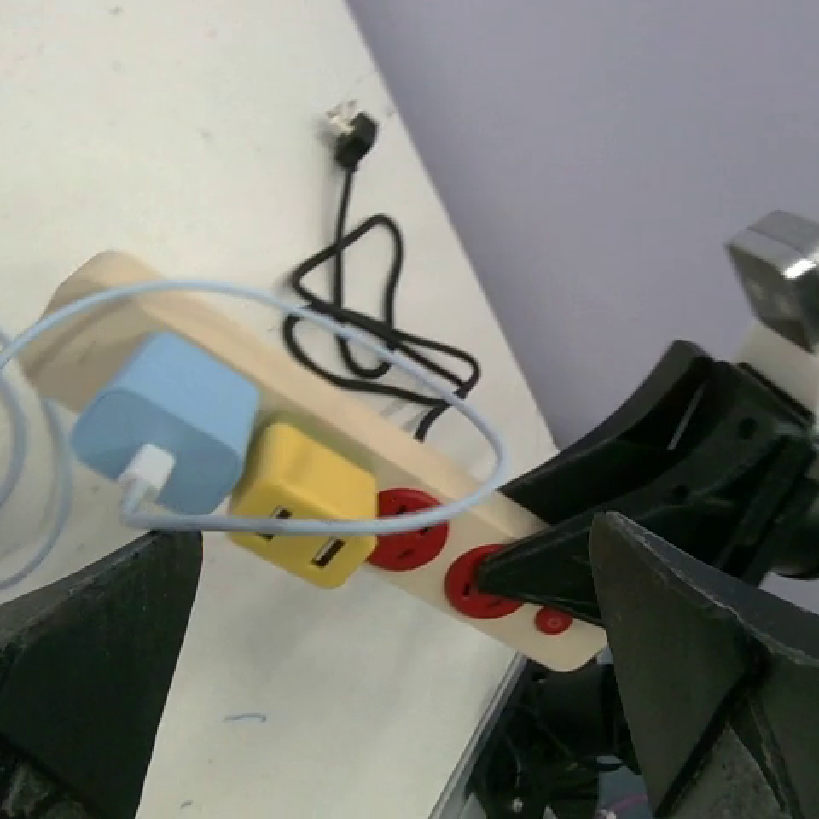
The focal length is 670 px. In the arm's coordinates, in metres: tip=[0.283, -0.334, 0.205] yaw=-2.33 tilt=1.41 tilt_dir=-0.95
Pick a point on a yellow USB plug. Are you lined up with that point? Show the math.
Yellow USB plug: at (304, 502)
Where the gripper would land if it went straight down: (32, 626)
Offset right in the image: about 0.004 m
Offset up in the image: about 0.016 m
Image right, in the arm's axes = (cos(yaw), sin(yaw)) = (cos(-2.33), sin(-2.33)) = (-0.688, -0.725)
Image up, in the arm's axes = (-sin(yaw), cos(yaw)) = (0.725, -0.688)
Move = offset right * image right + offset up * image up = 0.004 * (-0.688, -0.725) + 0.016 * (0.725, -0.688) = (0.009, -0.014) m
Target = tip + move = (0.283, -0.334) + (0.009, -0.014) = (0.292, -0.348) m
Distance to move = sqrt(0.009^2 + (-0.014)^2) = 0.017 m
Lined up (within 0.02 m)? 0.017 < 0.02, so yes
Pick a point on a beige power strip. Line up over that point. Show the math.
Beige power strip: at (193, 316)
Where the gripper would land if it went straight down: (32, 626)
Offset right in the image: about -0.027 m, after correcting for the viewing angle (in raw pixels, the point is right of the landing spot)
Offset up in the image: about 0.071 m
Image right, in the arm's axes = (cos(yaw), sin(yaw)) = (cos(-2.33), sin(-2.33)) = (-0.688, -0.725)
Image up, in the arm's axes = (-sin(yaw), cos(yaw)) = (0.725, -0.688)
Move = offset right * image right + offset up * image up = -0.027 * (-0.688, -0.725) + 0.071 * (0.725, -0.688) = (0.070, -0.029) m
Target = tip + move = (0.283, -0.334) + (0.070, -0.029) = (0.353, -0.363) m
Distance to move = sqrt(0.070^2 + (-0.029)^2) = 0.076 m
Already lined up (within 0.02 m)? 0.076 >= 0.02, so no
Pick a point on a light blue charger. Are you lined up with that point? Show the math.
Light blue charger: at (164, 415)
Where the gripper would land if it went straight down: (32, 626)
Offset right in the image: about -0.038 m, after correcting for the viewing angle (in raw pixels, the point is right of the landing spot)
Offset up in the image: about 0.026 m
Image right, in the arm's axes = (cos(yaw), sin(yaw)) = (cos(-2.33), sin(-2.33)) = (-0.688, -0.725)
Image up, in the arm's axes = (-sin(yaw), cos(yaw)) = (0.725, -0.688)
Move = offset right * image right + offset up * image up = -0.038 * (-0.688, -0.725) + 0.026 * (0.725, -0.688) = (0.045, 0.010) m
Target = tip + move = (0.283, -0.334) + (0.045, 0.010) = (0.328, -0.324) m
Distance to move = sqrt(0.045^2 + 0.010^2) = 0.046 m
Lined up (within 0.02 m)? 0.046 >= 0.02, so no
